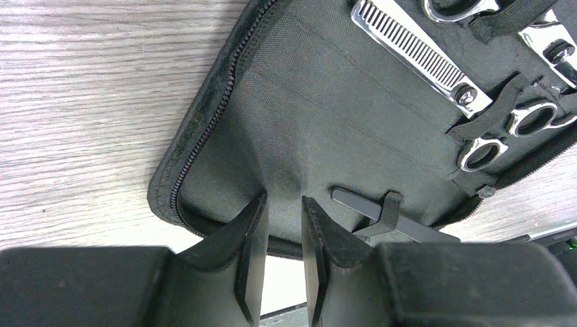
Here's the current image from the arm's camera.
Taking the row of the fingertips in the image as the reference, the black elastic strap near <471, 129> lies above it.
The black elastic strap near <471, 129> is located 0.107 m from the end effector's fingertips.
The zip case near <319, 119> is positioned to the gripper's right.
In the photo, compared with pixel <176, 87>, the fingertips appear lower.
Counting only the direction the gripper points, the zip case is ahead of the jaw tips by 0.016 m.
